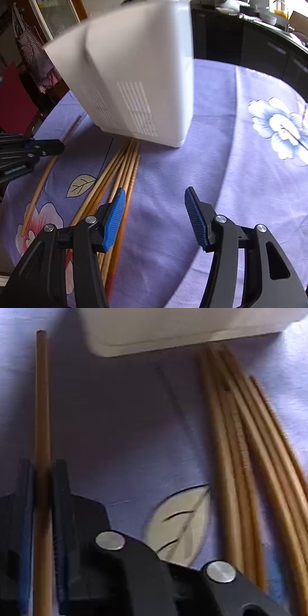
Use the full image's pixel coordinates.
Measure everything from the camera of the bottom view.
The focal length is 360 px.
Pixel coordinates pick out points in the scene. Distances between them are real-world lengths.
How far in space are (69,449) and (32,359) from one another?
0.047 meters

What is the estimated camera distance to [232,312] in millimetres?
154

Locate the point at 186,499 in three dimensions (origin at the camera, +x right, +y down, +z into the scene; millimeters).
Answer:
(15, 17, 167)

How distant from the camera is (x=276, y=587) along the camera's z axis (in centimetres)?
17.5

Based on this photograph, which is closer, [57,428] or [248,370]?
[57,428]

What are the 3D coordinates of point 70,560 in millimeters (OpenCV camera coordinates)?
(-18, 23, 80)

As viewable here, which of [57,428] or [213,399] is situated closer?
[57,428]

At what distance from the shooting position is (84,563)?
0.082 m

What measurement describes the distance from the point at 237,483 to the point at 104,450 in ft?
0.224

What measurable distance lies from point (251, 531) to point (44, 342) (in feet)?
0.441

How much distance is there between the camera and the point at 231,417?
181 millimetres

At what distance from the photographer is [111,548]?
83 millimetres

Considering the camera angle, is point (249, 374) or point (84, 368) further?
point (249, 374)

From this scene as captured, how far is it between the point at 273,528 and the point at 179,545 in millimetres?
54

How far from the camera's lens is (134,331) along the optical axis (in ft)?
0.473

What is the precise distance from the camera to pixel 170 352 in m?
0.179

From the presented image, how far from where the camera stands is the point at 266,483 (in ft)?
0.591

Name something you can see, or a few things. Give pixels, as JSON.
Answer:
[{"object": "single chopstick", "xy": [41, 399]}]
